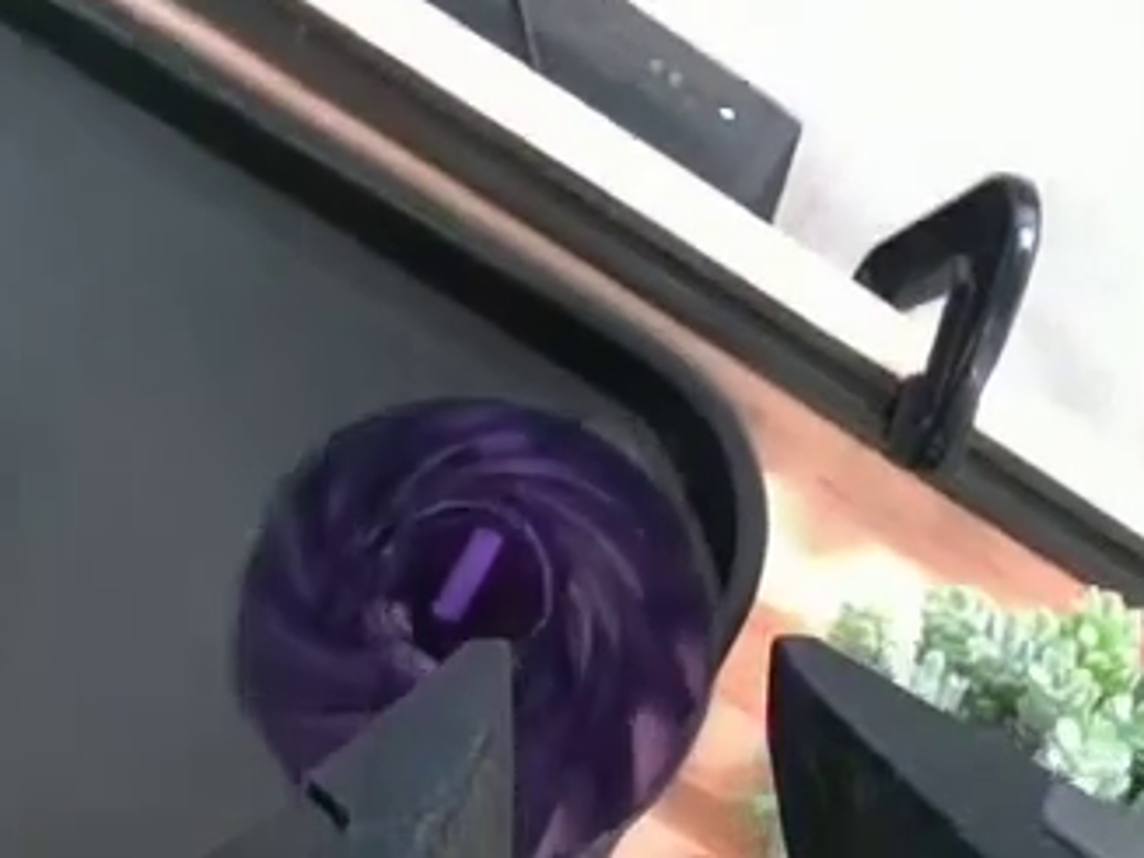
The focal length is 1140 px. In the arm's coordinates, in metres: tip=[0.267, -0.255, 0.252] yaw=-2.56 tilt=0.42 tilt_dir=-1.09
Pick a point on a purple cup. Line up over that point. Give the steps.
Purple cup: at (467, 523)
Where the gripper would land: (580, 619)
Gap right in the picture: about -0.020 m
Gap up in the picture: about 0.018 m
Picture right, in the arm's axes = (cos(yaw), sin(yaw)) = (cos(-2.56), sin(-2.56)) = (-0.836, -0.549)
Picture up, in the arm's axes = (-sin(yaw), cos(yaw)) = (0.549, -0.836)
Move = gap right * picture right + gap up * picture up = -0.020 * (-0.836, -0.549) + 0.018 * (0.549, -0.836) = (0.027, -0.004) m
Goal = tip + move = (0.267, -0.255) + (0.027, -0.004) = (0.294, -0.259) m
Distance to move = sqrt(0.027^2 + (-0.004)^2) = 0.027 m
Already lined up (within 0.02 m)? 0.027 >= 0.02, so no
